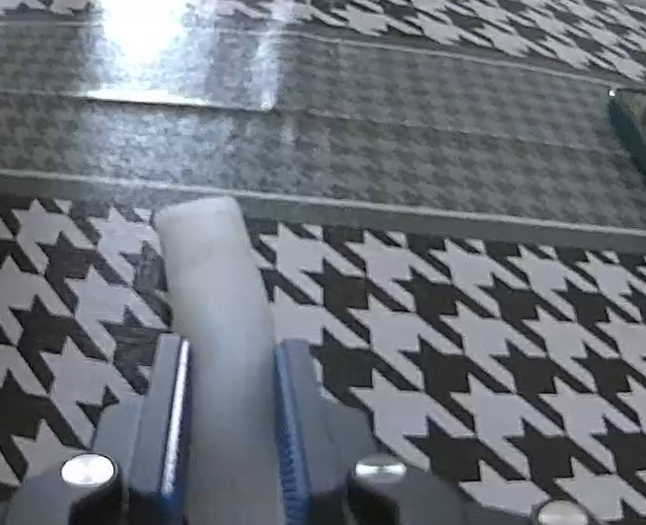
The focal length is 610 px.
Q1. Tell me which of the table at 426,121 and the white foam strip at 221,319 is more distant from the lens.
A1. the table

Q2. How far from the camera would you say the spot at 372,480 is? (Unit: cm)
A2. approx. 8 cm

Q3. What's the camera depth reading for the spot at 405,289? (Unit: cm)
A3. approx. 16 cm

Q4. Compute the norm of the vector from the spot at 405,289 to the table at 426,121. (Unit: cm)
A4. approx. 8 cm

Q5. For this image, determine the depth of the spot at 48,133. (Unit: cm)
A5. approx. 18 cm

